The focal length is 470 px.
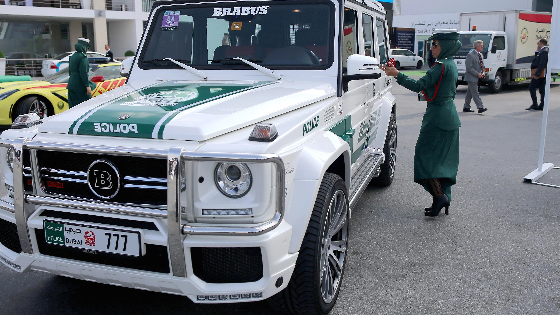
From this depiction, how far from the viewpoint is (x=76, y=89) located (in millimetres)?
8504

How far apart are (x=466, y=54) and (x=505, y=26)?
6.77 ft

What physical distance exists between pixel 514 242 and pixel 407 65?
28.7 metres

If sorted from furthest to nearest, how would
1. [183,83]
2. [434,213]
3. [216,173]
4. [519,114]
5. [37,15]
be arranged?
1. [37,15]
2. [519,114]
3. [434,213]
4. [183,83]
5. [216,173]

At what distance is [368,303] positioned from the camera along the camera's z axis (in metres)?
3.16

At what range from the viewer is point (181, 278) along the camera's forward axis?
2324 mm

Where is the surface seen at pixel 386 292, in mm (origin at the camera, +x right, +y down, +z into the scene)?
(743, 941, 3304)

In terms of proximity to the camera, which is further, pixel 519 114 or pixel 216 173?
pixel 519 114

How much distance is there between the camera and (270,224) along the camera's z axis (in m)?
2.29

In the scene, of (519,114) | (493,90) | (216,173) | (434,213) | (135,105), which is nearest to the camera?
(216,173)

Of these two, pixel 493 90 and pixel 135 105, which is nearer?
pixel 135 105

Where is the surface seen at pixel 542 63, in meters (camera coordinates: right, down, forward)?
(7.08, -2.53, 12.71)

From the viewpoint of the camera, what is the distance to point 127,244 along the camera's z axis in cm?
237

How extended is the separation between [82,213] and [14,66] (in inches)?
1051

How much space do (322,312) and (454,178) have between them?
252 cm

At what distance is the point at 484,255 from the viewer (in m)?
3.94

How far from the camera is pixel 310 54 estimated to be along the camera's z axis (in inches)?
142

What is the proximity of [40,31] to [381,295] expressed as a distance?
102 feet

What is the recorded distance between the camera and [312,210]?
260 cm

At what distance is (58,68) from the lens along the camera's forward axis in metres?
22.6

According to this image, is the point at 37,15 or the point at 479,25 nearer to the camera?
the point at 479,25

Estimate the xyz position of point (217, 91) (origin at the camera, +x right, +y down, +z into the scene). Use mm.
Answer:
(-416, -439, 3160)

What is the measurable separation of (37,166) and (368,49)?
10.2 ft
